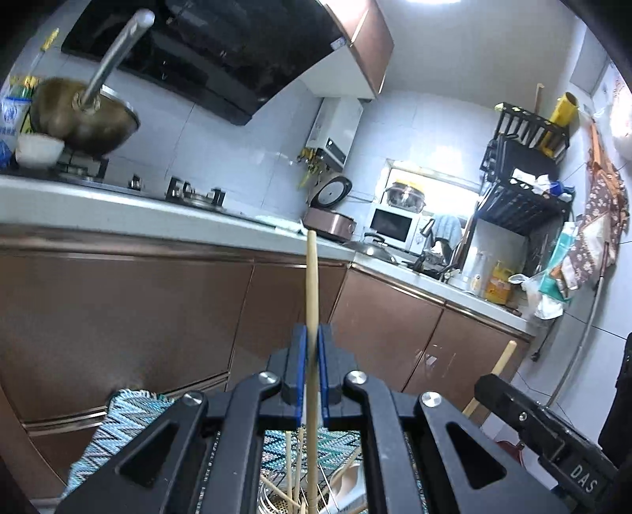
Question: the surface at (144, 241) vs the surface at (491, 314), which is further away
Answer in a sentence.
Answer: In this photo, of the surface at (144, 241) and the surface at (491, 314), the more distant one is the surface at (491, 314).

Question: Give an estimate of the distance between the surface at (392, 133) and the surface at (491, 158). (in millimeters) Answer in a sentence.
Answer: The real-world distance between the surface at (392, 133) and the surface at (491, 158) is approximately 862mm.

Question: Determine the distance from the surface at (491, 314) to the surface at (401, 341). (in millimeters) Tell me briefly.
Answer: Straight-line distance, the surface at (491, 314) to the surface at (401, 341): 403mm.

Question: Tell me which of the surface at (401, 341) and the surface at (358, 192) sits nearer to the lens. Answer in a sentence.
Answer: For the surface at (401, 341) versus the surface at (358, 192), closer to the camera is the surface at (401, 341).

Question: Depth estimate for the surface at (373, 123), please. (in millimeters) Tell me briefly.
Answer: Measured from the camera, the surface at (373, 123) is 1576mm away.

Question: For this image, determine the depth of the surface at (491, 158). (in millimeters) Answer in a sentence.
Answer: Seen from the camera, the surface at (491, 158) lies at a depth of 844mm.

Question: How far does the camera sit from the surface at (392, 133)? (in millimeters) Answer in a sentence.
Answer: Relative to the camera, the surface at (392, 133) sits at a depth of 1519mm.

